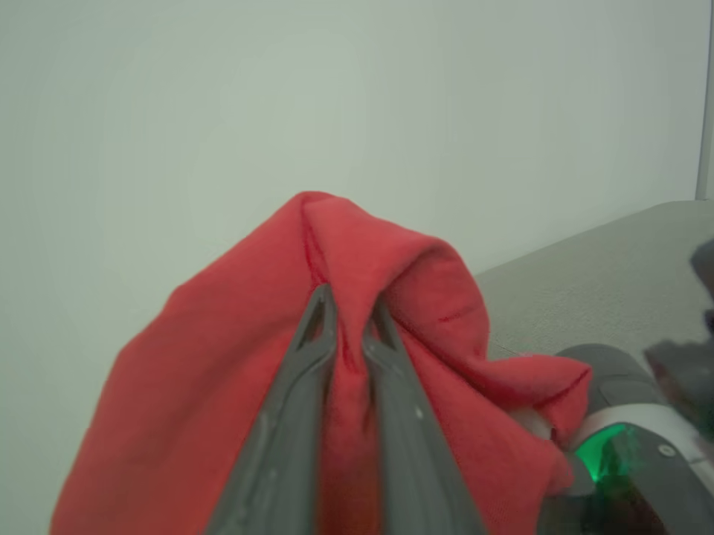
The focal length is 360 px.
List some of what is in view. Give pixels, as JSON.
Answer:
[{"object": "cloth", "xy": [223, 372]}]

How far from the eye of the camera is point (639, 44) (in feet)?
3.04

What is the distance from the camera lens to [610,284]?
612mm

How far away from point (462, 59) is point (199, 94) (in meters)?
0.48

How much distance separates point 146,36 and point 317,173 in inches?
11.49

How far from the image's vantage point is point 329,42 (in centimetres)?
56.2

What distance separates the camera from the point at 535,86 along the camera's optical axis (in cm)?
78.9

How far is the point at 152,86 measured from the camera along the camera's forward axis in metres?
0.46

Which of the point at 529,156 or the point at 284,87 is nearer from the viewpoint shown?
the point at 284,87

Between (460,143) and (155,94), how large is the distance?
0.54 meters

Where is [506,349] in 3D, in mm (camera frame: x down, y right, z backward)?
(118, 213, -516)

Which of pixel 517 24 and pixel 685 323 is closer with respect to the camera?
pixel 685 323

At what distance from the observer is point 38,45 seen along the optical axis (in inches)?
15.32

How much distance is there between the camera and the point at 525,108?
0.79 metres

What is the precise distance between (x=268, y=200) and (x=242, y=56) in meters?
0.20

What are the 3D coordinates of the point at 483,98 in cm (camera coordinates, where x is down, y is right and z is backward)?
(-33.7, 25.3, -73.5)

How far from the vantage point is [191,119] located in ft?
1.62

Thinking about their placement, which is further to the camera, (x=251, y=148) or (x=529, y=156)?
(x=529, y=156)
